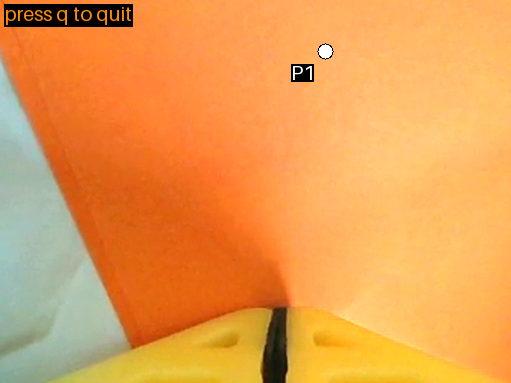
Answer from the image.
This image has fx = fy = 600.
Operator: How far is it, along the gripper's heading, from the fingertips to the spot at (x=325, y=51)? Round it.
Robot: Approx. 1 centimeter.
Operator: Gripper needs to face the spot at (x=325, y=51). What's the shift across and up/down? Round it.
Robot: 1 centimeter to the right and 4 centimeters up to line up with the spot at (x=325, y=51).
